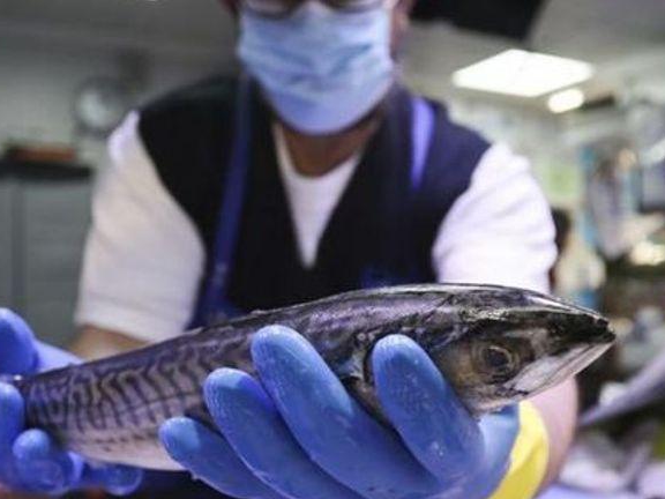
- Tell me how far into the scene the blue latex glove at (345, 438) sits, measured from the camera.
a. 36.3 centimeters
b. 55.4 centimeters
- b. 55.4 centimeters
